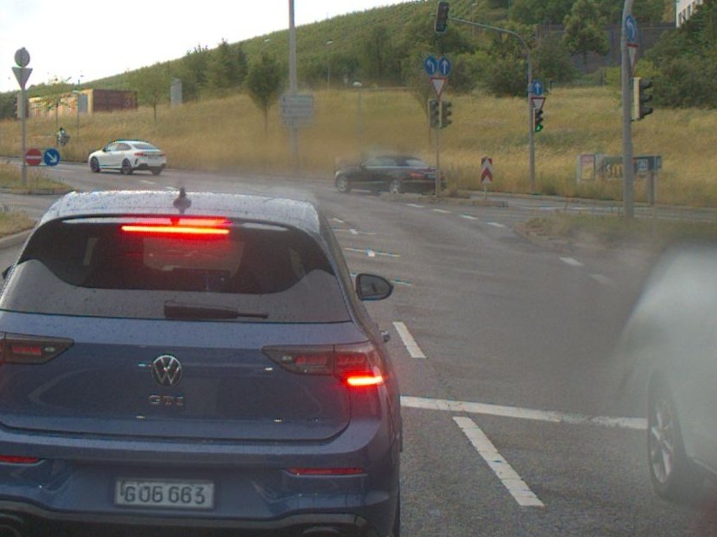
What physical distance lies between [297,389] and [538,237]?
2448cm

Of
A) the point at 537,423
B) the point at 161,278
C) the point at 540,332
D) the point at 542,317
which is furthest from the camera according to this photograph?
the point at 542,317

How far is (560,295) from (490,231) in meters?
11.6

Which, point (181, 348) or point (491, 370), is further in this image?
point (491, 370)

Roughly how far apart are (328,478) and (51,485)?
0.94 meters

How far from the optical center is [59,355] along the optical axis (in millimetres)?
4871

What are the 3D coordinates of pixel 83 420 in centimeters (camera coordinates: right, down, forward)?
(-95, 51, 484)

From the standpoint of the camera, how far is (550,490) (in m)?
7.40

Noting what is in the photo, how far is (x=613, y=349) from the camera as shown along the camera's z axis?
14.1 m

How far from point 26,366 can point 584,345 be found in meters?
9.95

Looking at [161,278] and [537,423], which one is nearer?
[161,278]

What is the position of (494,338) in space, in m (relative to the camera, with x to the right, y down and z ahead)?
(1.35, 0.66, 14.50)

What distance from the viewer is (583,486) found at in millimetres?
7542

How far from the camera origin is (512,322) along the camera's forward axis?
16049 millimetres

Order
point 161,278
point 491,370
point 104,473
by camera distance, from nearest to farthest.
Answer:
point 104,473 → point 161,278 → point 491,370

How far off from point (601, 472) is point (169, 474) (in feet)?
12.1

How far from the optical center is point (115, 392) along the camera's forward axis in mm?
4812

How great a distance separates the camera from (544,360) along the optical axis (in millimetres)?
13083

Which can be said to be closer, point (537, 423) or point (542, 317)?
point (537, 423)

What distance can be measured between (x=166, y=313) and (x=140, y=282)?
139 mm

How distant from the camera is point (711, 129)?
75.2m

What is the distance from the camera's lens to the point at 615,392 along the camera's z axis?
439 inches

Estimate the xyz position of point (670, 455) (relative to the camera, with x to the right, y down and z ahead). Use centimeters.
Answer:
(161, 92, 764)
